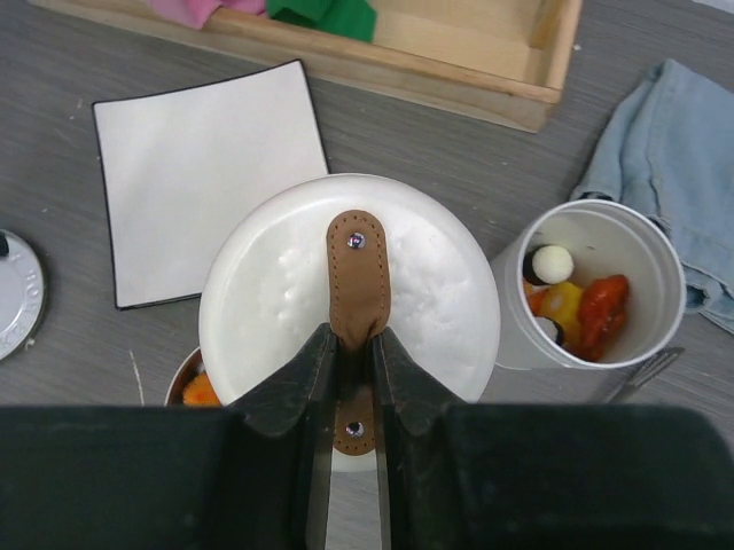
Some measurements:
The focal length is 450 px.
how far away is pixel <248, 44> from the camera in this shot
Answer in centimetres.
About 44.7 centimetres.
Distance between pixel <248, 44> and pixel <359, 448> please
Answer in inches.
About 17.0 inches.
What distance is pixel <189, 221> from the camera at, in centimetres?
About 42.5 centimetres.
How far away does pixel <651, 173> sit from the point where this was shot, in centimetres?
About 41.2 centimetres.
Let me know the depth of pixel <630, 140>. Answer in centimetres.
About 43.5 centimetres.
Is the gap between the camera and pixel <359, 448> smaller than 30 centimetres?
Yes.
